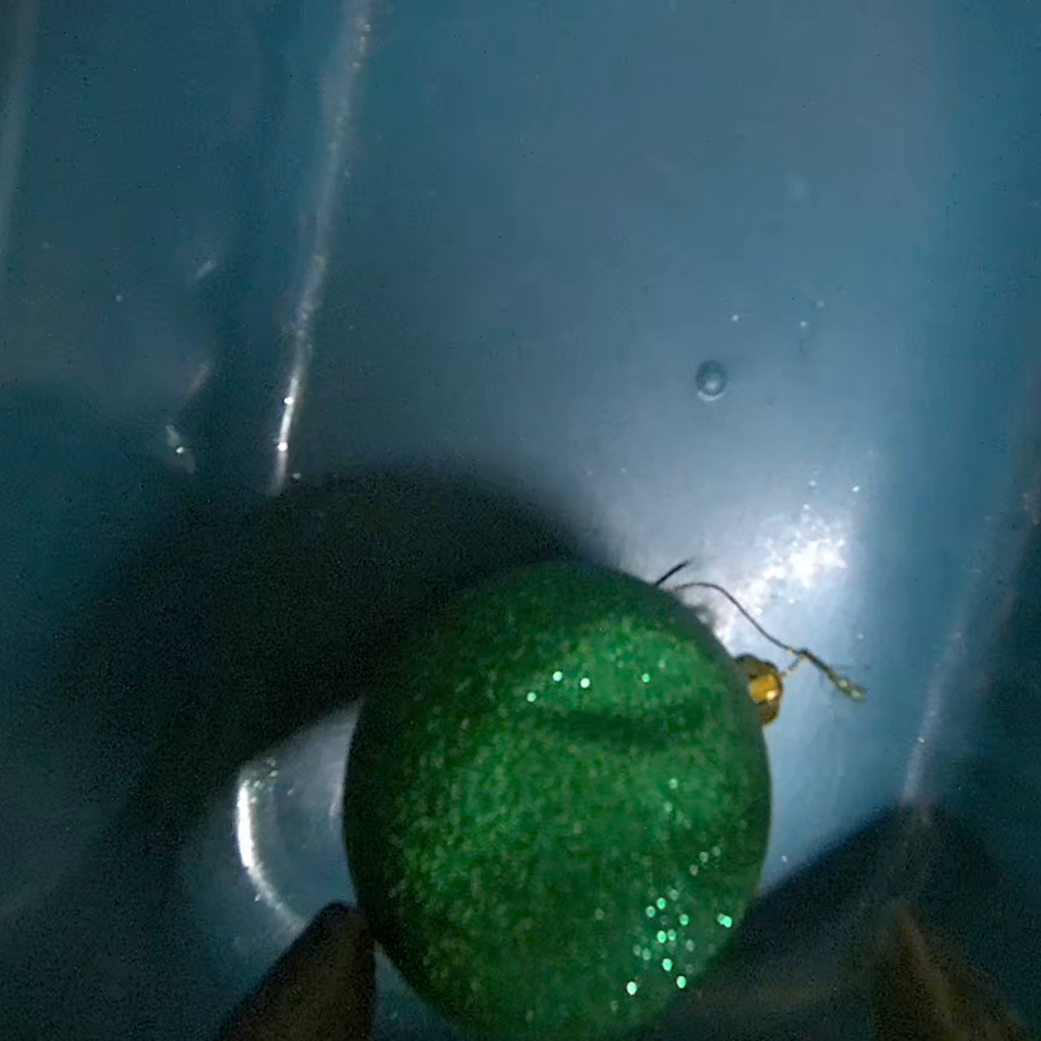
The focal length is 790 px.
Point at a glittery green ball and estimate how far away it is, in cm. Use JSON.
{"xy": [554, 764], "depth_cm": 9.4}
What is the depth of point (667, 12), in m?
0.124
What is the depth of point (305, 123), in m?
0.110
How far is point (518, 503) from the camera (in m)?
0.130
